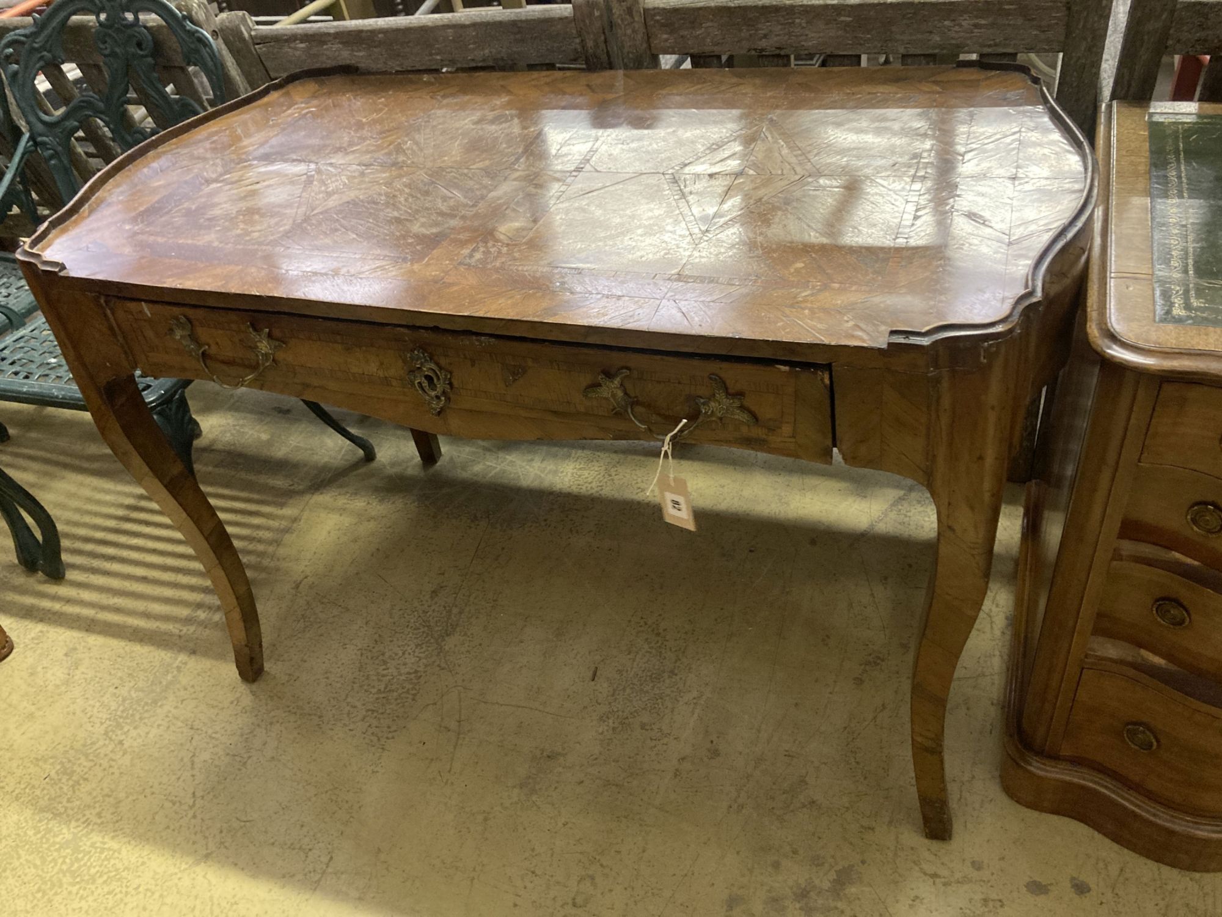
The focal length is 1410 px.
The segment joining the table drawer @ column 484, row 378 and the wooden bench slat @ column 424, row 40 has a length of 0.87 m.
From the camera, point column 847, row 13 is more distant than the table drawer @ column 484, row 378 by 0.39 m.
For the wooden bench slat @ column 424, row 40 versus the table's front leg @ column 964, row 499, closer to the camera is the table's front leg.
